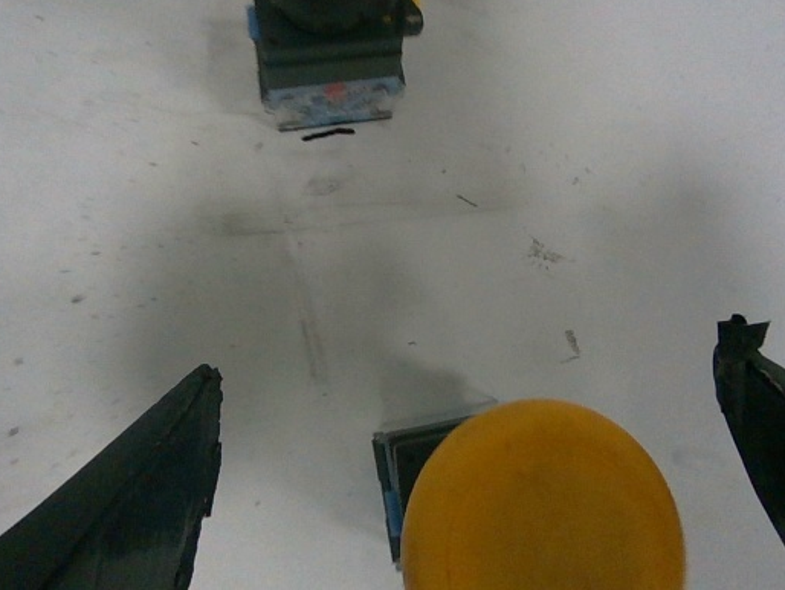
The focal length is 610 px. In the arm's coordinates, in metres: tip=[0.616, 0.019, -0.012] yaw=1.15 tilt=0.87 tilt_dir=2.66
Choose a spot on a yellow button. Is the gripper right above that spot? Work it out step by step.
Yellow button: pixel (541, 500)
Where the gripper would land: (409, 393)
Offset right in the image: about 0.009 m
Offset up in the image: about -0.019 m
Image right, in the arm's axes = (cos(yaw), sin(yaw)) = (cos(1.15), sin(1.15)) = (0.408, 0.913)
Image up, in the arm's axes = (-sin(yaw), cos(yaw)) = (-0.913, 0.408)
Move = offset right * image right + offset up * image up = 0.009 * (0.408, 0.913) + (-0.019) * (-0.913, 0.408) = (0.021, 0.000) m
New position = tip + move = (0.616, 0.019) + (0.021, 0.000) = (0.637, 0.019) m
Length of the move = sqrt(0.021^2 + 0.000^2) = 0.021 m
Lined up (within 0.02 m)? 0.021 >= 0.02, so no
